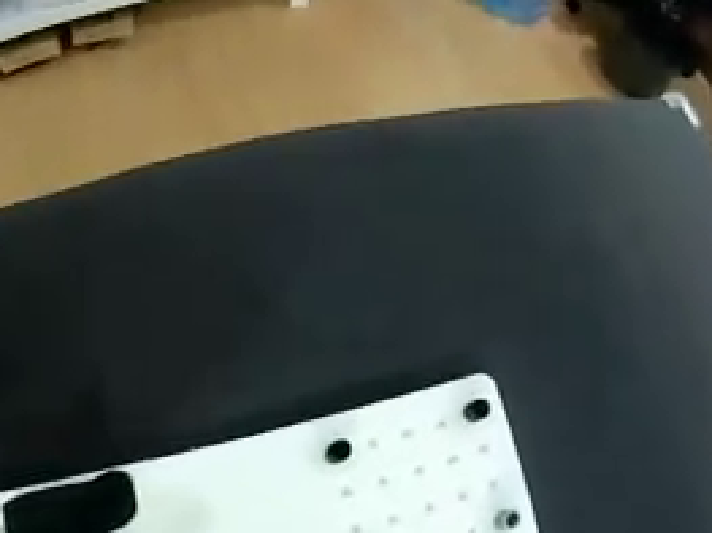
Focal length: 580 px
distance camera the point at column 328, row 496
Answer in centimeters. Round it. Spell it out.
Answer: twenty-six centimetres
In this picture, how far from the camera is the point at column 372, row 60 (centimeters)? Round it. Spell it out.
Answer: one hundred fifty-three centimetres
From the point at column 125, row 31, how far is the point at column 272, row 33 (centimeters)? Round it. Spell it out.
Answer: forty centimetres
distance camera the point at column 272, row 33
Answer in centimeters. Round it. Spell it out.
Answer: one hundred fifty-three centimetres
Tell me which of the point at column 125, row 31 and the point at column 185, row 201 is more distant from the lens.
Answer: the point at column 125, row 31
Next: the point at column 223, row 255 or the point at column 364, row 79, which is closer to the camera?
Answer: the point at column 223, row 255
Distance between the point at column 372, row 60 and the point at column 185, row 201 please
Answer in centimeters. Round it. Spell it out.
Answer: one hundred thirty-two centimetres
